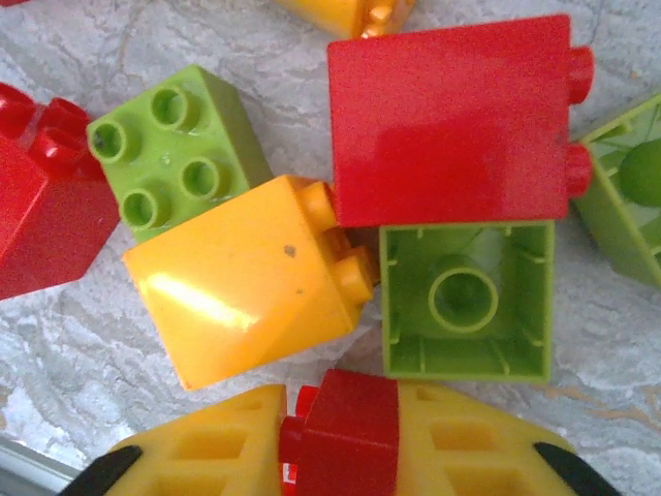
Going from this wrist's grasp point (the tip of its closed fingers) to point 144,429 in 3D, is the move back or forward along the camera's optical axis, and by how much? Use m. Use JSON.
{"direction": "forward", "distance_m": 0.031}

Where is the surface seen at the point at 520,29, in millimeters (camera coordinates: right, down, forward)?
(29, -34, 62)

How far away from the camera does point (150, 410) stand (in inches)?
4.82

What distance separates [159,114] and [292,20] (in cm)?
4.0

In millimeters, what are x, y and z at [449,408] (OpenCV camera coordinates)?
(22, 30, 75)

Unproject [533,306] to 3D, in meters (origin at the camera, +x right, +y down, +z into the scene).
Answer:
(0.041, 0.012, 0.081)

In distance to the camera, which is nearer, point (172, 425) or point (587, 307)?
point (172, 425)

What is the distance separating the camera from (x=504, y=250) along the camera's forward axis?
92 mm

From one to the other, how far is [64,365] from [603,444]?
15.5cm

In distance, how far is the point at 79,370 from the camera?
0.125 metres

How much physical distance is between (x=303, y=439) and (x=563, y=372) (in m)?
0.067

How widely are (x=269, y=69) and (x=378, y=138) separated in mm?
49

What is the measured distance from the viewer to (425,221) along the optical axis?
0.227ft

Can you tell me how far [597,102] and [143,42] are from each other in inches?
4.46

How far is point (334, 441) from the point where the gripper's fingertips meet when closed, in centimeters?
2.0

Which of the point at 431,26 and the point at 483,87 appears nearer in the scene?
the point at 483,87

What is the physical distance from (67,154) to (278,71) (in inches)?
2.05

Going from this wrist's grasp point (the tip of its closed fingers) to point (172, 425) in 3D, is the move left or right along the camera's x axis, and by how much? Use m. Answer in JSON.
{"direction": "left", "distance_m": 0.029}

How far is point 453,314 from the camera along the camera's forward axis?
0.086 m

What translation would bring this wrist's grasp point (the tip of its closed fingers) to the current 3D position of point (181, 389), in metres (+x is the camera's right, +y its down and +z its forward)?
(-0.046, 0.006, 0.026)

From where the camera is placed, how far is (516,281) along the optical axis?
0.091 metres

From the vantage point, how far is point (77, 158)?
0.293 ft

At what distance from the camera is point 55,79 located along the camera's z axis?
0.370 feet

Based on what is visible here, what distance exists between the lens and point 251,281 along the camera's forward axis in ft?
0.250

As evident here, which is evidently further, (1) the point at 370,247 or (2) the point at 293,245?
(1) the point at 370,247
